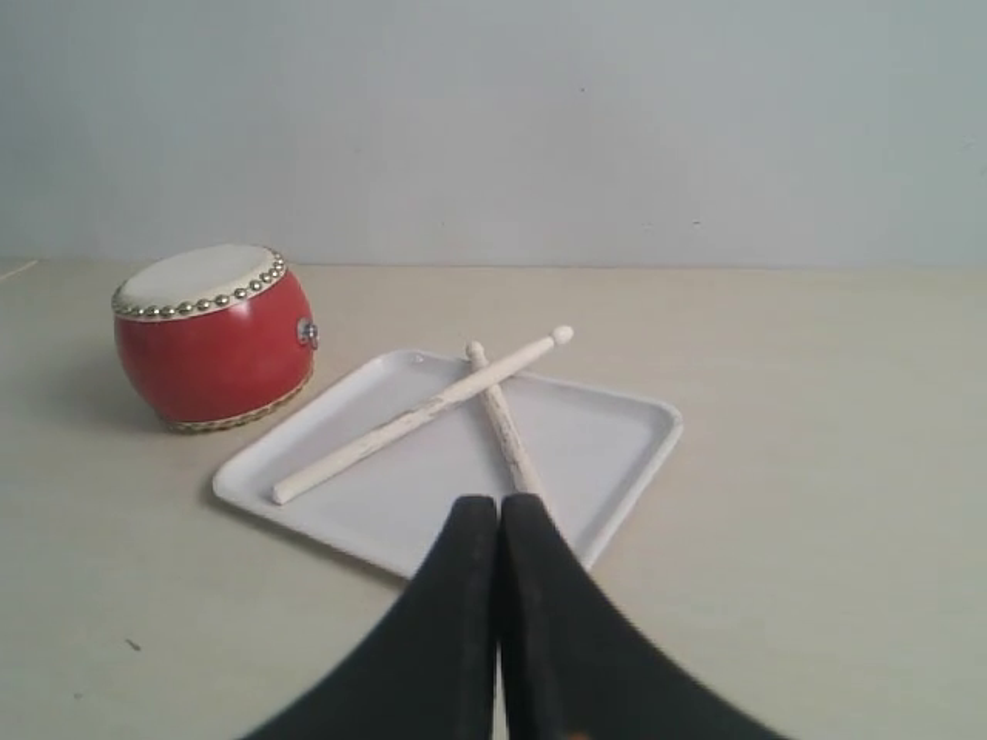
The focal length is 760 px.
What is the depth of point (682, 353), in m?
0.57
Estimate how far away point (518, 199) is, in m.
0.73
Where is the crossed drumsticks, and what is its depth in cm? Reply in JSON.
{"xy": [409, 418], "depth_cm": 51.1}
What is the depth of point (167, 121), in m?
0.84
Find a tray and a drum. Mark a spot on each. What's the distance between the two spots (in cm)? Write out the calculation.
Tray: pixel (619, 447), depth ~ 47.7 cm
Drum: pixel (210, 346), depth ~ 53.5 cm
Offset across the image ~ 28.4 cm
Depth offset = 53.5 - 47.7 = 5.8 cm
Total distance = sqrt(offset across the image**2 + depth offset**2) = sqrt(28.4**2 + 5.8**2) = 29.0 cm
